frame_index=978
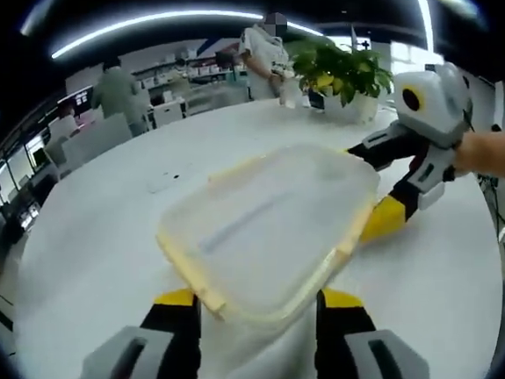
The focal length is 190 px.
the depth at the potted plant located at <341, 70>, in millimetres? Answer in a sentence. Measured from the camera, the potted plant located at <341, 70> is 426 millimetres away.
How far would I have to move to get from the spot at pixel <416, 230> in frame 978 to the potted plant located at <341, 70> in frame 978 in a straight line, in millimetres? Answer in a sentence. Measured point to point, the spot at pixel <416, 230> in frame 978 and the potted plant located at <341, 70> in frame 978 are 492 millimetres apart.
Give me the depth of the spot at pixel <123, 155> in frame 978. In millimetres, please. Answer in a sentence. The spot at pixel <123, 155> in frame 978 has a depth from the camera of 527 millimetres.
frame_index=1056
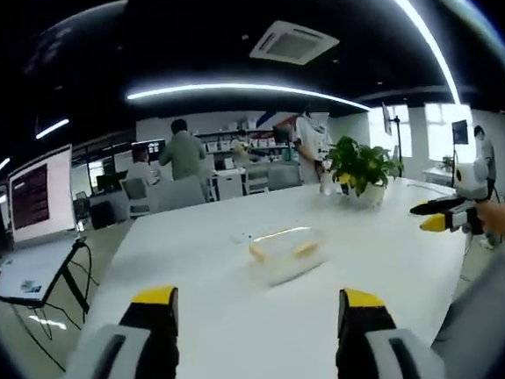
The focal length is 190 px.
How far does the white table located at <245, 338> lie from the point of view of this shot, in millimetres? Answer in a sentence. The distance from the camera to the white table located at <245, 338> is 226 millimetres.
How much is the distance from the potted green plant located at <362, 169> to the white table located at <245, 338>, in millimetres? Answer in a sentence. Taking depth into account, the potted green plant located at <362, 169> and the white table located at <245, 338> are 763 millimetres apart.
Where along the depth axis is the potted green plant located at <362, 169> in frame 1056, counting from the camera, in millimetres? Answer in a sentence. The potted green plant located at <362, 169> in frame 1056 has a depth from the camera of 707 millimetres.
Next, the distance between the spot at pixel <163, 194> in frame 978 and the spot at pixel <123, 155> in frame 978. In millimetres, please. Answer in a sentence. The straight-line distance between the spot at pixel <163, 194> in frame 978 and the spot at pixel <123, 155> in frame 978 is 416 millimetres.
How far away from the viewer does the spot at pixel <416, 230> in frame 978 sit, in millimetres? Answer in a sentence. Along the camera's viewing axis, the spot at pixel <416, 230> in frame 978 is 163 millimetres out.
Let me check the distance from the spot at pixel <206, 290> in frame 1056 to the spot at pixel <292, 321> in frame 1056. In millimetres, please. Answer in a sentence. Going straight from the spot at pixel <206, 290> in frame 1056 to the spot at pixel <292, 321> in frame 1056 covers 199 millimetres.
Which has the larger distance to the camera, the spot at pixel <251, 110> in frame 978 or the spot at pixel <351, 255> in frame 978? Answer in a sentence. As for the spot at pixel <251, 110> in frame 978 and the spot at pixel <351, 255> in frame 978, the farther away is the spot at pixel <251, 110> in frame 978.
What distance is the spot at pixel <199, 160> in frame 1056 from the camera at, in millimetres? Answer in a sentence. The camera is separated from the spot at pixel <199, 160> in frame 1056 by 2411 millimetres.
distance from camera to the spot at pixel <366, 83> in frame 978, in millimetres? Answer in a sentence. Measured from the camera, the spot at pixel <366, 83> in frame 978 is 435 millimetres away.
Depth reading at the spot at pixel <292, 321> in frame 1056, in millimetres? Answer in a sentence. The distance between the camera and the spot at pixel <292, 321> in frame 1056 comes out to 252 millimetres.
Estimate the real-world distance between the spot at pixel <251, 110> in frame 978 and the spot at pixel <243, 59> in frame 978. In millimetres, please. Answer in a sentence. The spot at pixel <251, 110> in frame 978 and the spot at pixel <243, 59> in frame 978 sit about 721 millimetres from each other.
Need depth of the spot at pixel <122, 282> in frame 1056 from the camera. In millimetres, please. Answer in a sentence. The range from the camera to the spot at pixel <122, 282> in frame 1056 is 367 millimetres.
